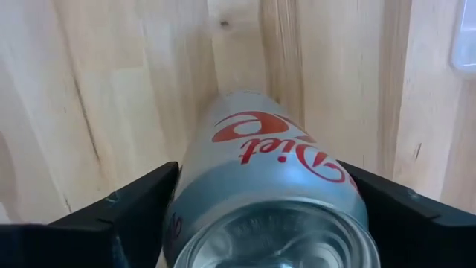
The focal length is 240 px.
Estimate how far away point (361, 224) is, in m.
0.07
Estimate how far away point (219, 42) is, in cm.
15.5
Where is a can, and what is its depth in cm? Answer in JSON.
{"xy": [266, 211], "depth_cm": 6.2}
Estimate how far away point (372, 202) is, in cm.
7.6
